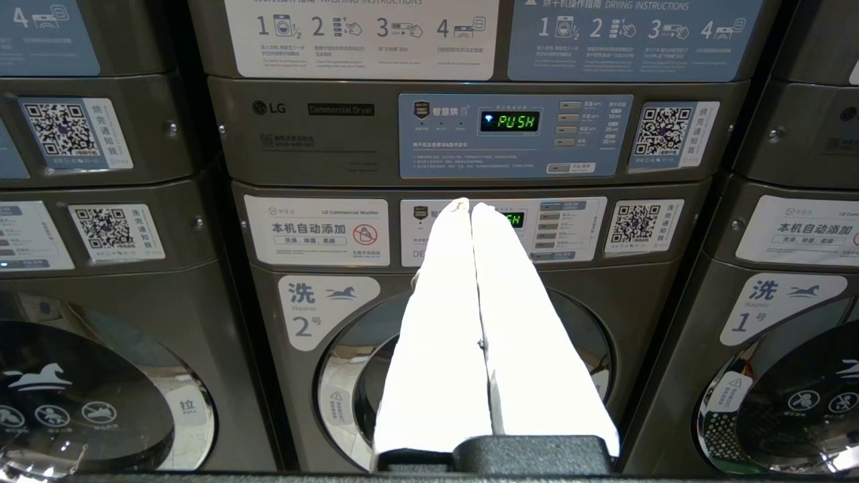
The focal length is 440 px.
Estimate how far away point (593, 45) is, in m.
0.49
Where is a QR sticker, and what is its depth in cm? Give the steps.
Pixel: (663, 128)
Edges: (663, 107), (663, 155)
Span in pixels = 155 - 107 = 48 px
Actual span: about 6.1 cm
Distance from the camera = focal length * actual span / span in pixels = 440 * 6.1 / 48 = 55.9 cm
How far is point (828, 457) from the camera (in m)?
0.88
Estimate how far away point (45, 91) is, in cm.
49.3
